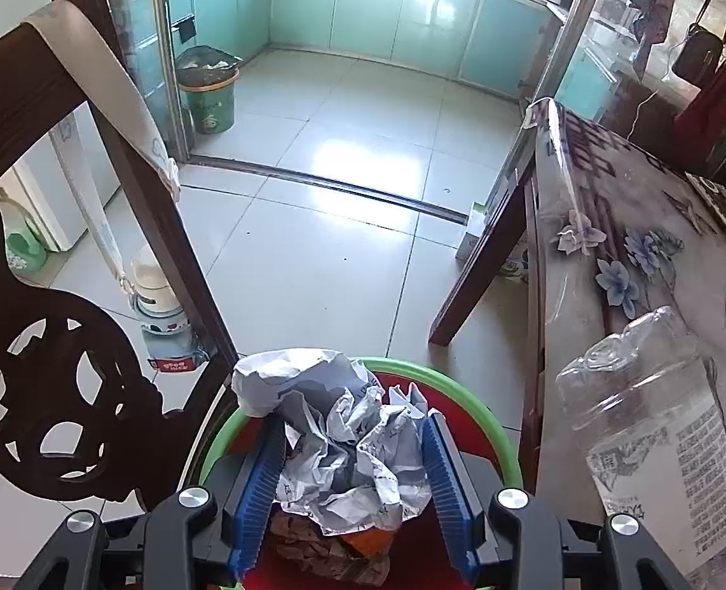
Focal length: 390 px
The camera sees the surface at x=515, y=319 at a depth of 119.1 cm.
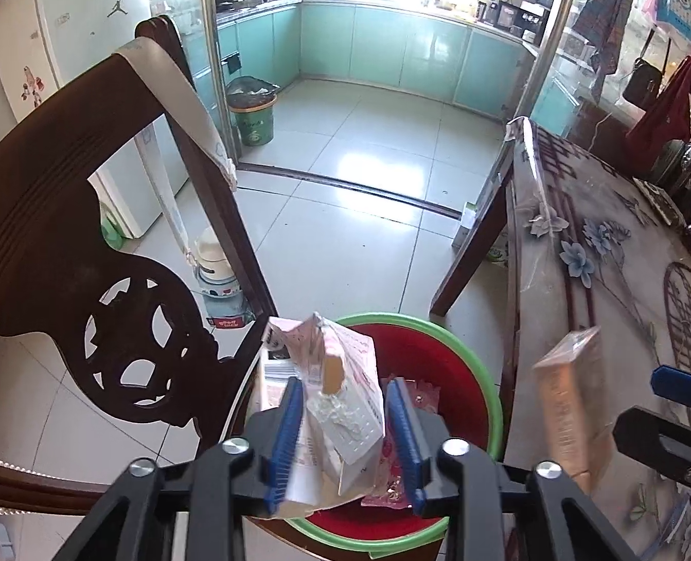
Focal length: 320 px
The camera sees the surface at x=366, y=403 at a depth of 11.1 cm.
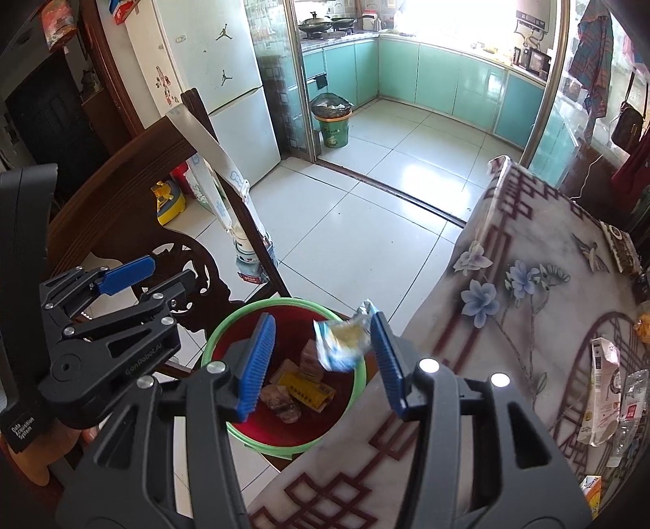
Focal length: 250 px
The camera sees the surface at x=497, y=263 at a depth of 29.4 cm.
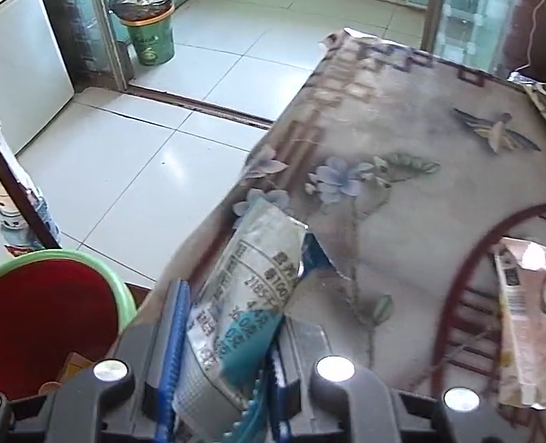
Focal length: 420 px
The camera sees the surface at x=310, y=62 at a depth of 185.2 cm.
